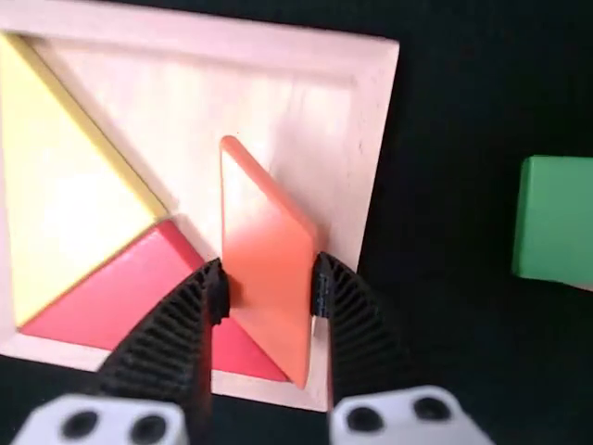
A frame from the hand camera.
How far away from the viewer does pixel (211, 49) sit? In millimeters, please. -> Pixel (211, 49) is at a depth of 124 mm.
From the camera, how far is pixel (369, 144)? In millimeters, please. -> Pixel (369, 144) has a depth from the camera of 125 mm.
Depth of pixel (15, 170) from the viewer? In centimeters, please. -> Pixel (15, 170) is at a depth of 13.7 cm.
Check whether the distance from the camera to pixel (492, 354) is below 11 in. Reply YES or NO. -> YES
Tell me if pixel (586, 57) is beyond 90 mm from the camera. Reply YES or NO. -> YES
